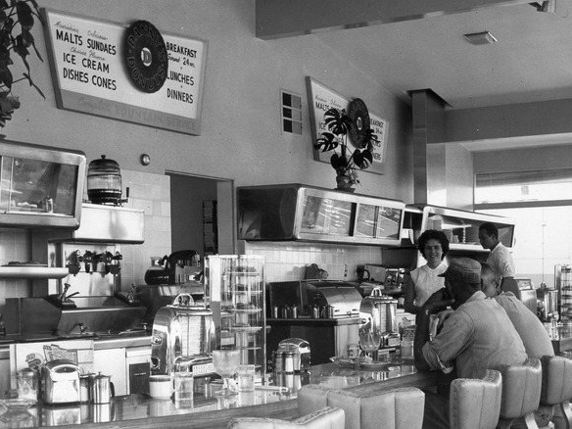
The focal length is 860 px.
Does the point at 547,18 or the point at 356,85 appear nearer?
the point at 547,18

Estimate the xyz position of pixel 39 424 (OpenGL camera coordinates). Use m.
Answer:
(-0.80, -0.69, -2.83)

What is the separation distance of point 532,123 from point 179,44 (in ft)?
21.2

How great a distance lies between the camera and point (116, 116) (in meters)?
6.67

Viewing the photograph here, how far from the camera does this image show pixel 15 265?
561 centimetres

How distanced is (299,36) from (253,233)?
2.35 m

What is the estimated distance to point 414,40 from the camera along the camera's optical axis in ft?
31.0

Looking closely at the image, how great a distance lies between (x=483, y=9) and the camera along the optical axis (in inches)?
305

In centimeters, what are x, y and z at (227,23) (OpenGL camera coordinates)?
(-55, 180, -812)

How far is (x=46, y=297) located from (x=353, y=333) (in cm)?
354

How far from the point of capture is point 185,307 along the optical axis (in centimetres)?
383

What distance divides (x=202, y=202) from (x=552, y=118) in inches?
199

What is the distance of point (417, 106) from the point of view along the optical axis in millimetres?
11805

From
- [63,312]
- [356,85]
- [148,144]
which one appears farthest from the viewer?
[356,85]

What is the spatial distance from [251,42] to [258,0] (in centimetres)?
42

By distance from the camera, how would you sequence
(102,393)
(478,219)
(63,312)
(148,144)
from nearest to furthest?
(102,393) < (63,312) < (148,144) < (478,219)

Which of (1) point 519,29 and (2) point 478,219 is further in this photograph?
(2) point 478,219

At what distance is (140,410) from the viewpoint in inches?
123

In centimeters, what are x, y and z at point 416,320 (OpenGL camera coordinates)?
(68, -55, -449)

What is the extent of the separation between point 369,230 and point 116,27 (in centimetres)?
429

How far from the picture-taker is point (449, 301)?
456 centimetres

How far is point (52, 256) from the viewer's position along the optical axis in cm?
607
